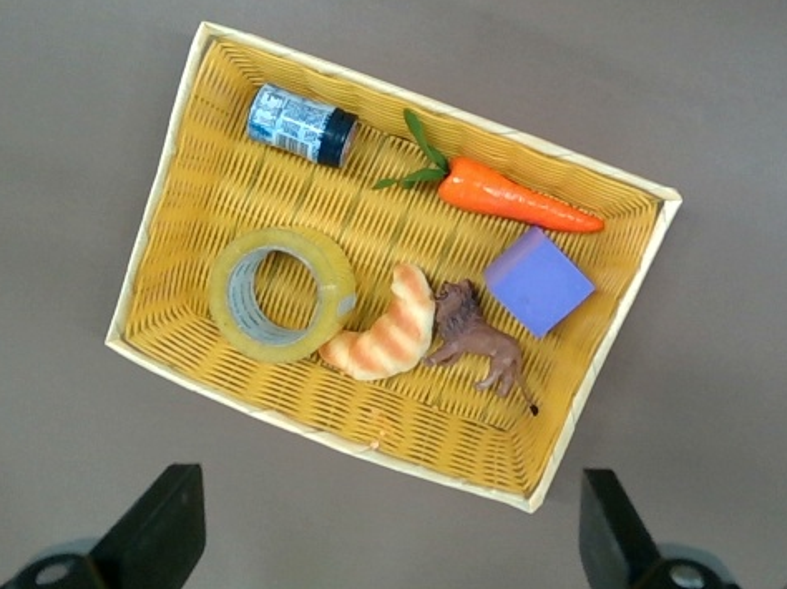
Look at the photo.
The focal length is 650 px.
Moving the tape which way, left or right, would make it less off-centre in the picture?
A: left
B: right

B

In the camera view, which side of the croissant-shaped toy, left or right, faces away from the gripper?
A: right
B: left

B

